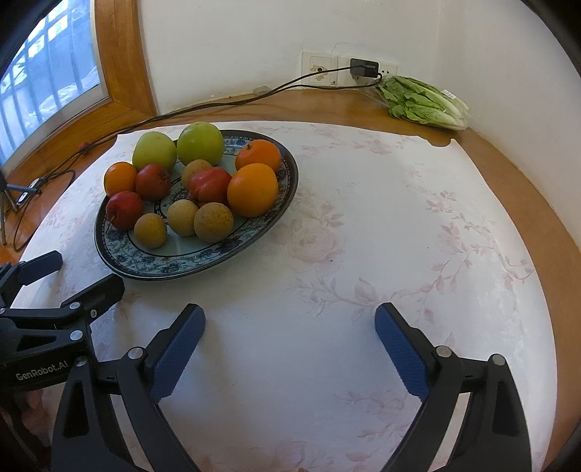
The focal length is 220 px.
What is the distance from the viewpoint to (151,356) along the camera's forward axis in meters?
0.06

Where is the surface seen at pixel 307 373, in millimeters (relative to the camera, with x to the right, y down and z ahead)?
(8, 63, 96)

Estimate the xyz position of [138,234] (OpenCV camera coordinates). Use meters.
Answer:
(-0.102, -0.007, 0.124)

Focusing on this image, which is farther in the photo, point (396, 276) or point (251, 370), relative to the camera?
point (396, 276)

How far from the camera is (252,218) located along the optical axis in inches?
5.83

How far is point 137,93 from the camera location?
300 mm

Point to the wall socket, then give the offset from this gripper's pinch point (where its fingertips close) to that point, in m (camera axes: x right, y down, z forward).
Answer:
[345, 79], offset (0.128, -0.434, 0.293)

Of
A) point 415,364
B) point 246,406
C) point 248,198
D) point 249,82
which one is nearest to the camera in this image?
point 415,364

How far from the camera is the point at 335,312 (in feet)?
0.38

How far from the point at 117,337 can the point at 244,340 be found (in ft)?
0.28

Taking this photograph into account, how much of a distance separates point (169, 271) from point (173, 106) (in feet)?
1.47

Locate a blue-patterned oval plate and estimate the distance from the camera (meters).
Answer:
[189, 260], 0.127 meters

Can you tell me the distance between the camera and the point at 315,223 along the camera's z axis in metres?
0.16

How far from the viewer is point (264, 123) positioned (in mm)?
280

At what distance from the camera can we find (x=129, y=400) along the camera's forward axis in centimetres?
3.9

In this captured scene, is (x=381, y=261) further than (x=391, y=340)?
Yes

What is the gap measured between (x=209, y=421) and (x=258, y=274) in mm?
89

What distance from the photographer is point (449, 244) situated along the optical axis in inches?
5.55

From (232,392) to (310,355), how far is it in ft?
0.14
